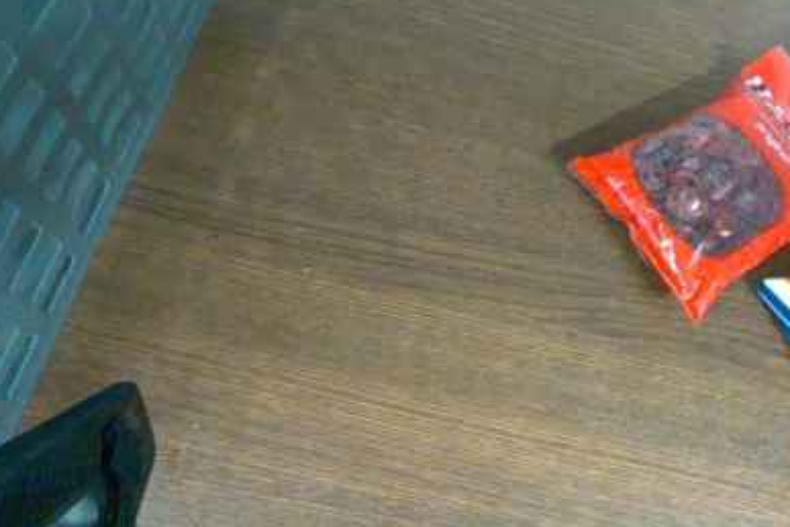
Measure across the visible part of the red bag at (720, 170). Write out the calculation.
Physical span ~ 9.3 cm
Edges: (684, 117), (774, 250)
Apparent span = sqrt((774 - 684)**2 + (250 - 117)**2) = 161 px
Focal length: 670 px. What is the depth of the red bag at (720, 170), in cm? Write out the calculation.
Depth = focal length * physical span / apparent span = 670 * 9.3 / 161 = 38.7 cm
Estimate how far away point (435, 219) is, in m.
0.38
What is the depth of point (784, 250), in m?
0.41
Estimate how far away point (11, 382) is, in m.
0.28
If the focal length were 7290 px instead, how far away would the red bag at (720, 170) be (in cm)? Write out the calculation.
Depth = focal length * physical span / apparent span = 7290 * 9.3 / 161 = 421.1 cm
